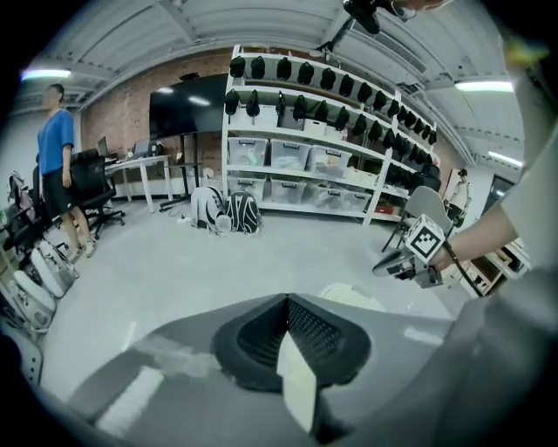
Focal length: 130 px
As for pixel (284, 245) and pixel (175, 216), the farther away is pixel (175, 216).
Between pixel (234, 296) and pixel (311, 175), the lens is nearest to pixel (234, 296).
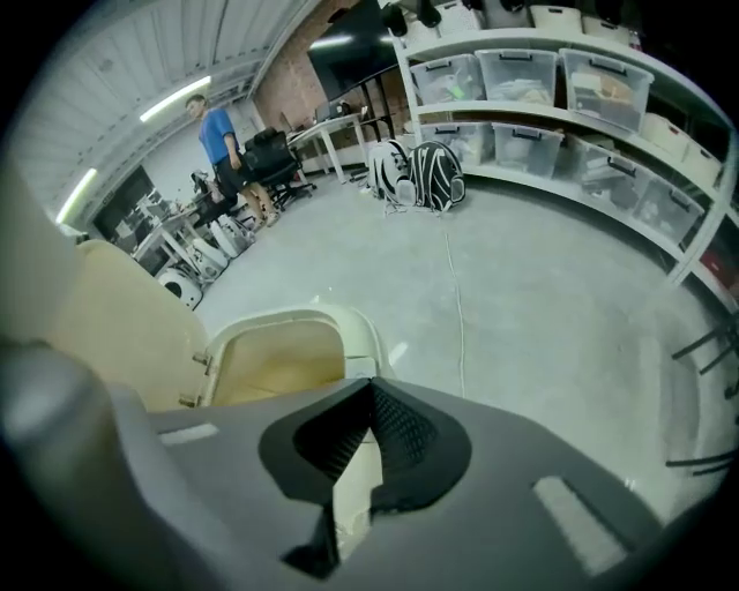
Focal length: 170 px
As for pixel (295, 182) and pixel (269, 167), the farther away is pixel (295, 182).
Between pixel (434, 329) and pixel (440, 152), the lens is nearest to pixel (434, 329).
